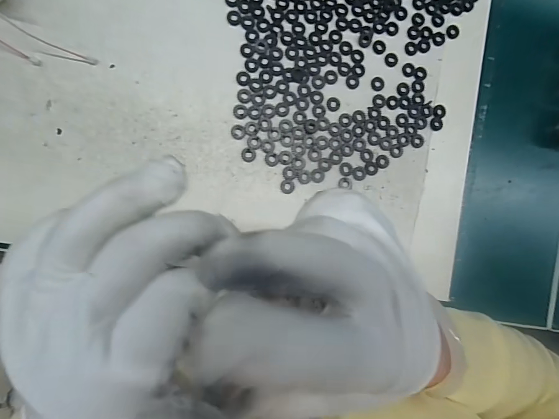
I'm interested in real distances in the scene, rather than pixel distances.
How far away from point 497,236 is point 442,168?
7.4cm

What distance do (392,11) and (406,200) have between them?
5.75 inches

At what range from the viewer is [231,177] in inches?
9.28

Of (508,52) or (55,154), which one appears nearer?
(55,154)

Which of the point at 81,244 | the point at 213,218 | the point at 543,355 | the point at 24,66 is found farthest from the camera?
the point at 543,355

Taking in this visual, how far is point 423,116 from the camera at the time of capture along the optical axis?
25.5 centimetres

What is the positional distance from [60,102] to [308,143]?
0.570ft

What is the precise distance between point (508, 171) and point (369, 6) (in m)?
0.17

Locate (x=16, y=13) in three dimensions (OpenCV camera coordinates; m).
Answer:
(-0.176, -0.131, 0.218)

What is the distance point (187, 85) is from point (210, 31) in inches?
1.69

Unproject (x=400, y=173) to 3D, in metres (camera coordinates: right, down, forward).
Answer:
(0.094, -0.028, 0.254)

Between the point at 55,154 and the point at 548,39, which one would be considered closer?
the point at 55,154

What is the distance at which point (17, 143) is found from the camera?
0.22 meters

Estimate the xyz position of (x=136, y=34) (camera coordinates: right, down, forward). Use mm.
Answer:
(-101, -124, 230)

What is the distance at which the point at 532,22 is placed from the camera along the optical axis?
0.27 meters

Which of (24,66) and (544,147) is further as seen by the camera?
(544,147)

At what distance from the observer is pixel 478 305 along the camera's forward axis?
26.2cm

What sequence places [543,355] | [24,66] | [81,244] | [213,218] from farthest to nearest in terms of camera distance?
1. [543,355]
2. [24,66]
3. [213,218]
4. [81,244]

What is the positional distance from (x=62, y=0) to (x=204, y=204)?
17.0cm

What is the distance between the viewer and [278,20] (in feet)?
0.79

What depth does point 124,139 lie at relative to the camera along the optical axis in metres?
0.23

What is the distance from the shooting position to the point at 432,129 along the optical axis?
257mm

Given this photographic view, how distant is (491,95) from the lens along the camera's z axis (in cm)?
26.4
